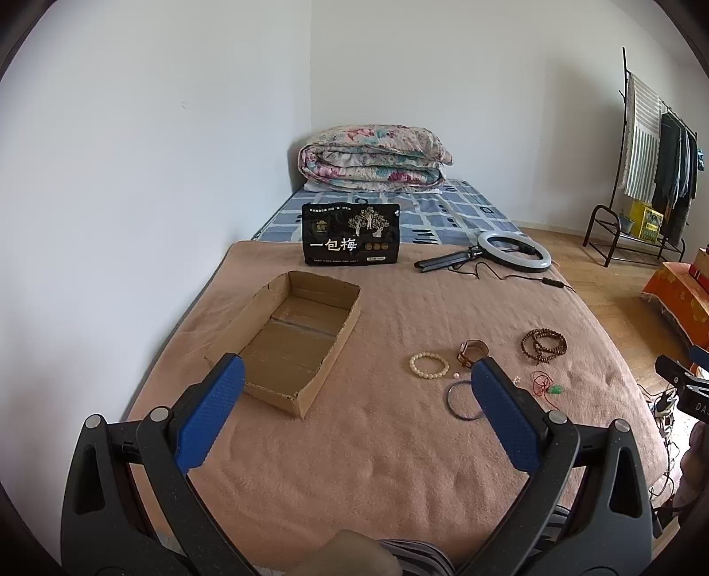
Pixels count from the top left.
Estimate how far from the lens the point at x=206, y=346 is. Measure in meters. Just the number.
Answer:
0.434
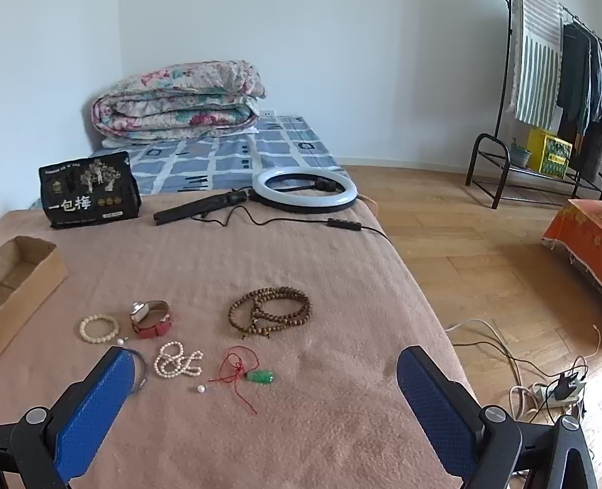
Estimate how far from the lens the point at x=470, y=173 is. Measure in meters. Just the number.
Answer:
1.747
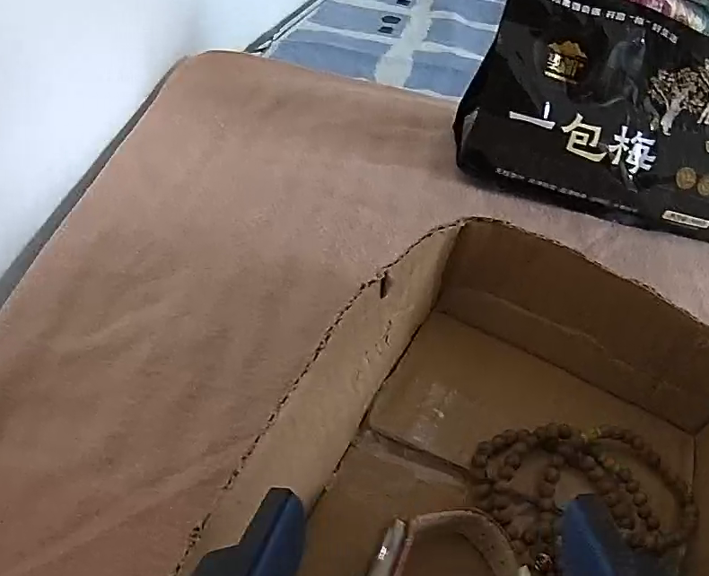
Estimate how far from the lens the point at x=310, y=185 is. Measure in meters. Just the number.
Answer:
0.341
